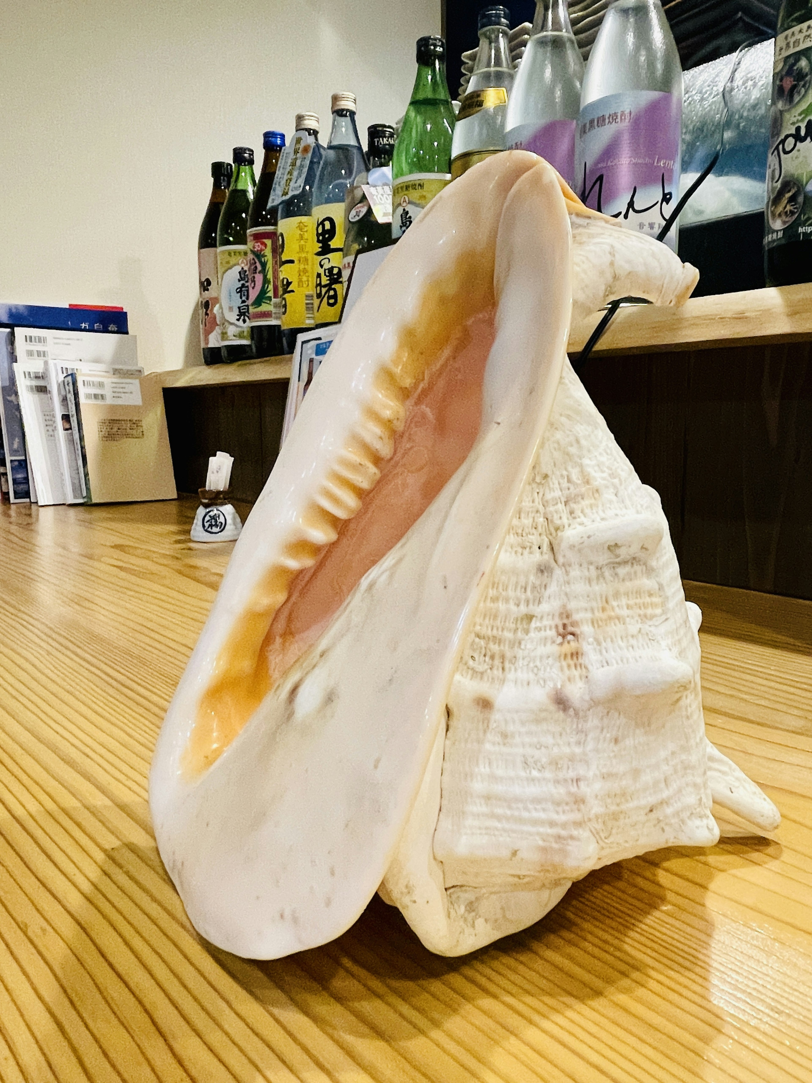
Could you tell me how long the bottle with blue cap seen at column 265, row 254 is in the real world?
Answer: About 1.0 ft, I think.
Okay, and how long is the shochu bottle seen at column 235, row 261?
Answer: Probably 1.0 ft.
What would you say the width of the book seen at column 120, row 436 is?
Answer: The book seen at column 120, row 436: about 0.5 ft.
Say which is physically larger, the sake bottle seen at column 299, row 232 or the book seen at column 120, row 436.
Answer: The bigger one is the sake bottle.
What's farther from the viewpoint: the book seen at column 120, row 436 or the sake bottle seen at column 299, row 232?
Answer: The book, I'd say.
